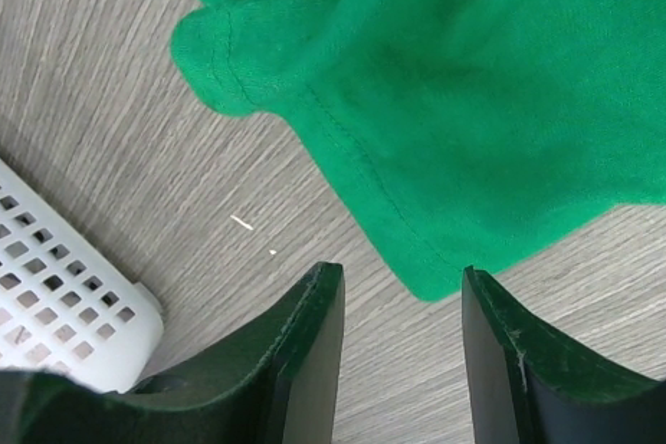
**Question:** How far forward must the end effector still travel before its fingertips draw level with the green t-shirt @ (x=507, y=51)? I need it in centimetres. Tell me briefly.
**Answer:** Roughly 5 cm ahead of the tips.

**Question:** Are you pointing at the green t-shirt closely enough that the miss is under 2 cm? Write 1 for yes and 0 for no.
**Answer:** 0

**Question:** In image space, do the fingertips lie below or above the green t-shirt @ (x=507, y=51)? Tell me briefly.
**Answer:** In the camera image, the fingertips are below the green t-shirt @ (x=507, y=51).

